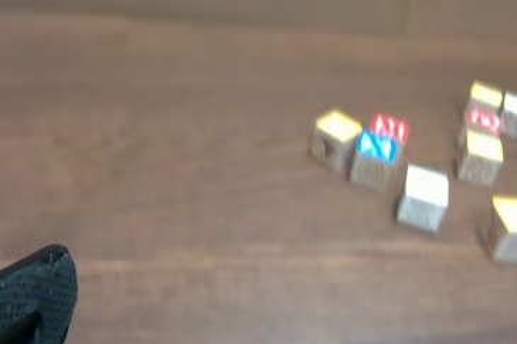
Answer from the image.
### An arm moving in from the image's right side grabs the first object it reaches horizontally. Which is it, the sketch block near <424, 201> or the yellow block near <514, 208>?
the yellow block

### For an observer opposite the camera and looking at it, does the yellow block near <514, 208> appear to the right of the sketch block near <424, 201>?
no

